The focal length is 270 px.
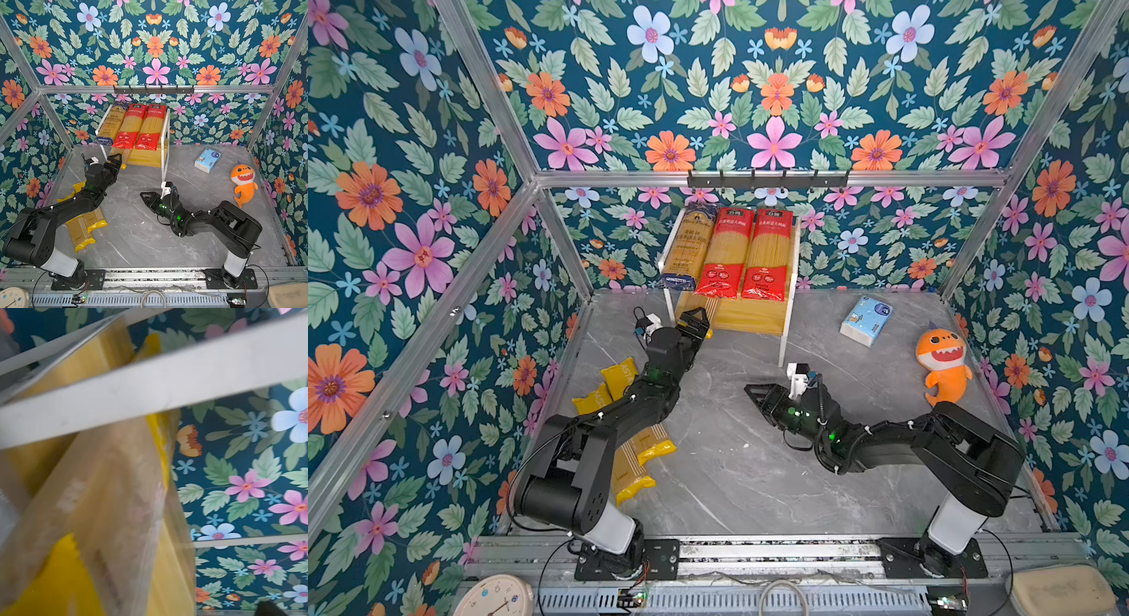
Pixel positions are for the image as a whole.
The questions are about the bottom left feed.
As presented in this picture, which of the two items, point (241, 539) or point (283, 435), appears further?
point (241, 539)

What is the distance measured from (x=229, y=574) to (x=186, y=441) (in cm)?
40.7

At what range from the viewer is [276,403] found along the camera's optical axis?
1.322 ft

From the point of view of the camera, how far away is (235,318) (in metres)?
0.336

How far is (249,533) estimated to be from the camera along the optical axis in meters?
0.596

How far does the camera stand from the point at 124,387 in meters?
0.065

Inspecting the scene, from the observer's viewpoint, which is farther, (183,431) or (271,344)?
(183,431)

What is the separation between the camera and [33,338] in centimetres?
35.5

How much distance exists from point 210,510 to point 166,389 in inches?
20.42

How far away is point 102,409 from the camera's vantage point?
6.8 cm

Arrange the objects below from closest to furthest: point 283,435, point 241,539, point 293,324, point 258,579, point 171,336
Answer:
point 293,324
point 171,336
point 283,435
point 241,539
point 258,579

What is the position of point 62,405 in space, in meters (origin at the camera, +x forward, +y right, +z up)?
(0.069, -0.024, 0.014)

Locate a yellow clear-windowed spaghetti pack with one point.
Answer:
(100, 502)

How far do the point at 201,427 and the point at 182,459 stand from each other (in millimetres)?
67

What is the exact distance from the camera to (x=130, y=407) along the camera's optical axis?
6.7 cm

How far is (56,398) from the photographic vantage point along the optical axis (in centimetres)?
6.8

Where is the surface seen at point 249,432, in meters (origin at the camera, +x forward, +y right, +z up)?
(0.440, 0.143, 0.041)

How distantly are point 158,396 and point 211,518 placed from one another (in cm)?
53.6
